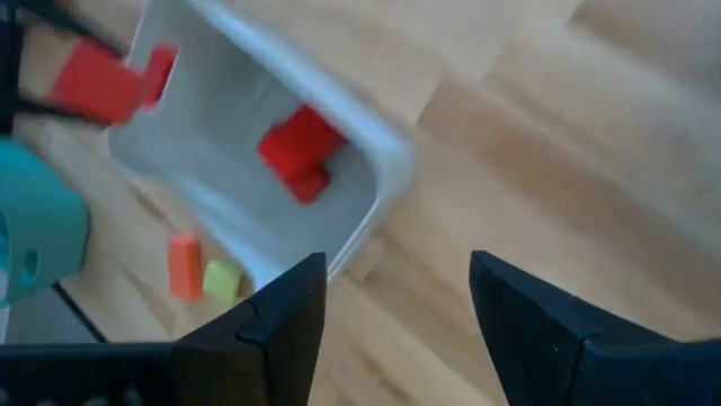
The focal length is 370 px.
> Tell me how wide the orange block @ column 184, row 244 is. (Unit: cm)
3.2 centimeters
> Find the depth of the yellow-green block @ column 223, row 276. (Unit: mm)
333 millimeters
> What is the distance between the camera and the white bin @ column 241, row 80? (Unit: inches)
11.8 inches
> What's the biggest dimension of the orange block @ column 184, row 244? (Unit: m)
0.066 meters
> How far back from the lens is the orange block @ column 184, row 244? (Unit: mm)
352 millimeters
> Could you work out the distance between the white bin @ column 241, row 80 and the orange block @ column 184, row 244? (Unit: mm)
167 millimeters
